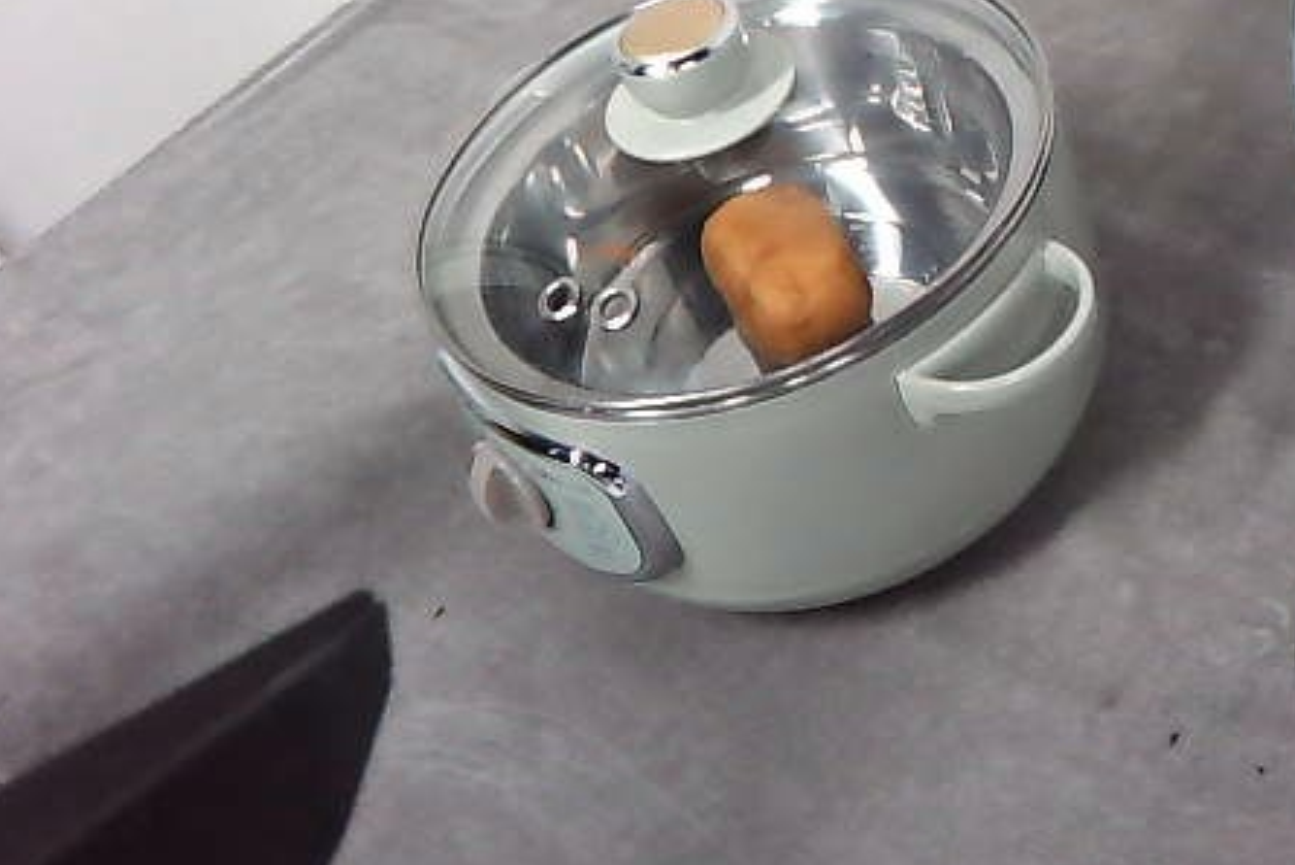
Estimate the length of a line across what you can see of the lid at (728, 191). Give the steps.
Physical span ≈ 23.6 cm
Endpoints: (438, 327), (1034, 49)
Span in the image = √((1034 − 438)² + (327 − 49)²) = 658 px
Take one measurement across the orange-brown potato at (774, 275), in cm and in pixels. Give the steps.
Physical span ≈ 5.2 cm
Endpoints: (726, 301), (845, 238)
Span in the image = √((845 − 726)² + (301 − 238)²) = 135 px
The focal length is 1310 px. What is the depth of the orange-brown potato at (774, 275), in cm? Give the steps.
Distance = focal length × physical span / span in the image = 1310 × 5.2 / 135 = 50.5 cm
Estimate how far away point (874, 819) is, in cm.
43.5
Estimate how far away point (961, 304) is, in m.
0.410
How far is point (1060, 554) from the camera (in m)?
0.488
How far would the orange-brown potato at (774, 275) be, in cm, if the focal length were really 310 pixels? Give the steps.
Distance = focal length × physical span / span in the image = 310 × 5.2 / 135 = 11.9 cm
